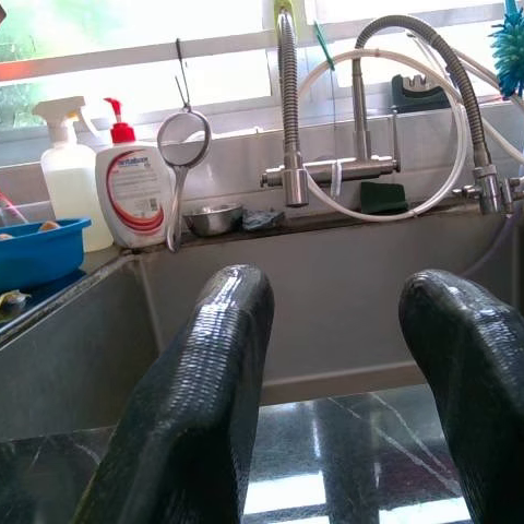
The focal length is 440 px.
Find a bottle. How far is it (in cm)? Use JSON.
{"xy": [67, 164], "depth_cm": 56.1}
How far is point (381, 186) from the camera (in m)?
0.615
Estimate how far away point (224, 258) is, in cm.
57.7
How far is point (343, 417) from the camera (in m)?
0.153
